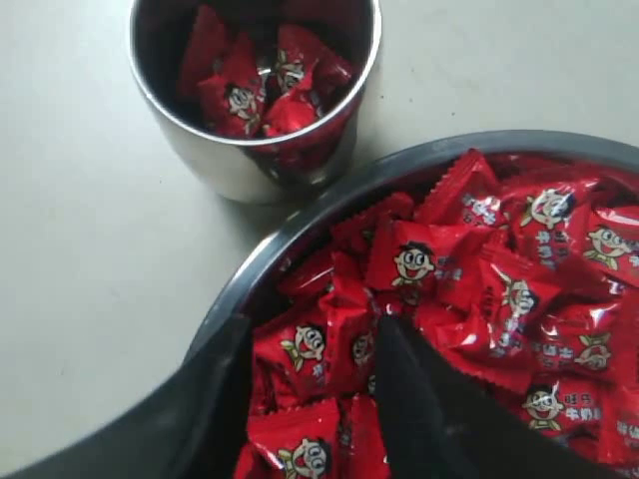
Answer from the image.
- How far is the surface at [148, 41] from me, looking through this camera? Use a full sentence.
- The surface at [148, 41] sits 13.9 cm from the camera.
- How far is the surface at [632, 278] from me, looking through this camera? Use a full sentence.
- The surface at [632, 278] sits 15.9 cm from the camera.
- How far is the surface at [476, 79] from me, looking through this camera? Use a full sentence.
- The surface at [476, 79] sits 21.3 cm from the camera.
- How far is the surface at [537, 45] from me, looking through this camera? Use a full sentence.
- The surface at [537, 45] sits 21.5 cm from the camera.
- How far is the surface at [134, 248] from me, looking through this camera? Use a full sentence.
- The surface at [134, 248] sits 19.9 cm from the camera.
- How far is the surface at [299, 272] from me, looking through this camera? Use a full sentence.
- The surface at [299, 272] sits 16.8 cm from the camera.
